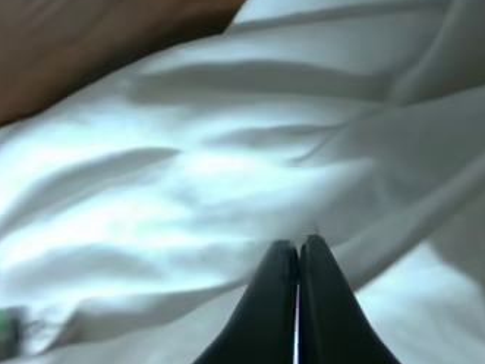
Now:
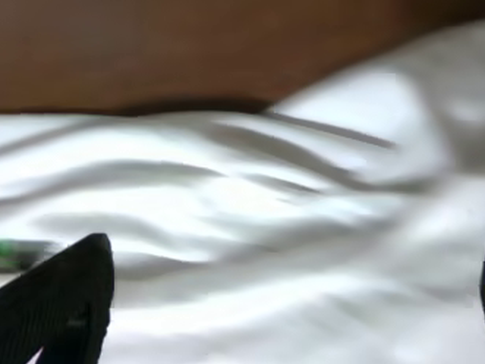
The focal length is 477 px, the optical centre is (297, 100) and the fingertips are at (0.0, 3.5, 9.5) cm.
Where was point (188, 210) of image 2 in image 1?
[155, 215]
